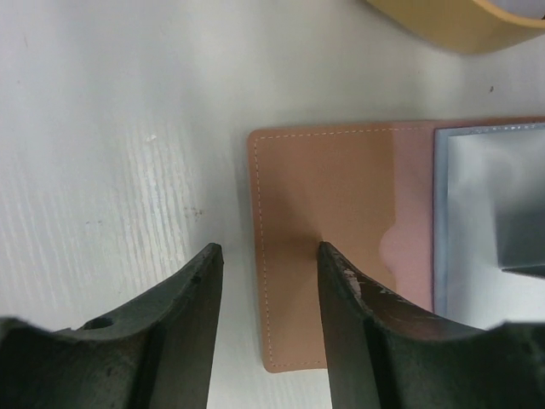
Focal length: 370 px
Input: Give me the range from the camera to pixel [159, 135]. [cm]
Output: Depth: 14.8 centimeters.
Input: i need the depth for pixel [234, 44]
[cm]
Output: Looks like 14.6 centimeters.
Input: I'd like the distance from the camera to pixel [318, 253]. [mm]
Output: 144 millimeters, roughly.
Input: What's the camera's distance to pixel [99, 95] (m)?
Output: 0.144 meters.
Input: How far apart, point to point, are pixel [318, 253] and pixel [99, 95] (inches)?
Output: They're about 4.2 inches apart.
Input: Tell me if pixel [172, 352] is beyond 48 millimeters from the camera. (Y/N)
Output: Y
